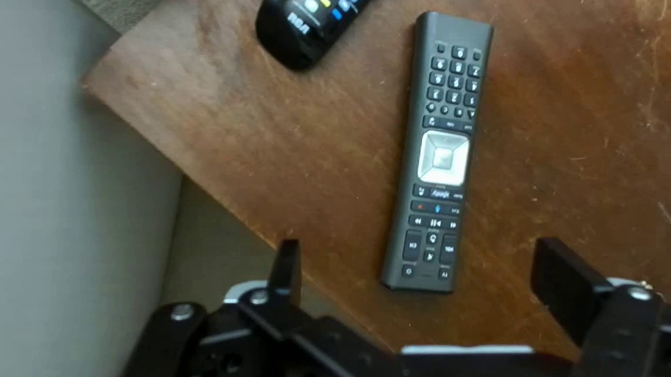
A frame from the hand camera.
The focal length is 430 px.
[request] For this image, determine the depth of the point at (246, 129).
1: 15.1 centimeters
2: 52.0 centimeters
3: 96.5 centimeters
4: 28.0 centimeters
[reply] 4: 28.0 centimeters
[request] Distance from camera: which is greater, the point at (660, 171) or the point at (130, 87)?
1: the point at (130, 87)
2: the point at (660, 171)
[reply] 2: the point at (660, 171)
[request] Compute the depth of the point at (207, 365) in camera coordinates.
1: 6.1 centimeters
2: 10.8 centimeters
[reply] 2: 10.8 centimeters
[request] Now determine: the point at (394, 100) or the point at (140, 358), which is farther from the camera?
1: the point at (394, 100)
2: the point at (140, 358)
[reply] 1: the point at (394, 100)
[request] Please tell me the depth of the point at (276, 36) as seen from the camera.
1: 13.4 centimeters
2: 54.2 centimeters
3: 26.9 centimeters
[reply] 3: 26.9 centimeters
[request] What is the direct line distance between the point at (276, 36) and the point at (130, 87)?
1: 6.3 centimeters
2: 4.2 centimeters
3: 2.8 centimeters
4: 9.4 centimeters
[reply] 4: 9.4 centimeters
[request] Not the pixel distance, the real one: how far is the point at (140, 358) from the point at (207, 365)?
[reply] 2.2 centimeters
